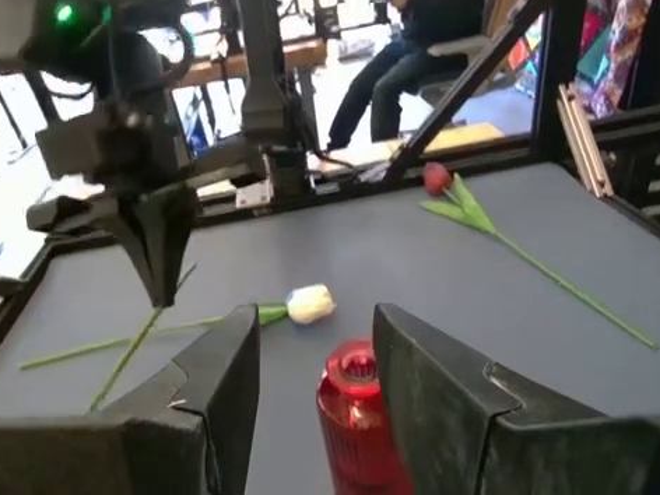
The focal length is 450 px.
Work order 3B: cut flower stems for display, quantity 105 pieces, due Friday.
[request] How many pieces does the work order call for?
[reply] The work order calls for 105 pieces.
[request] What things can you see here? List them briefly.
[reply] A shiny red vase, a white flower, a red flower, a green stem, a second robot arm, dark gripper fingers, a grey tabletop and a seated person.
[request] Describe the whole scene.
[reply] A shiny red vase stands between two dark gripper fingers over a grey tabletop, with a white flower and a red flower lying beyond it. Another robot arm reaches in from the left, with its gripper near a green stem. Behind the dark frame around the table, a person is sitting in a bright room.
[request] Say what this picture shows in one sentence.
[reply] It shows a robot workspace where gripper fingers are on either side of a red vase, with flowers lying on a grey table and another robot arm at the left.
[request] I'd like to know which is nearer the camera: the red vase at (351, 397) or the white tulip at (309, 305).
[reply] red vase
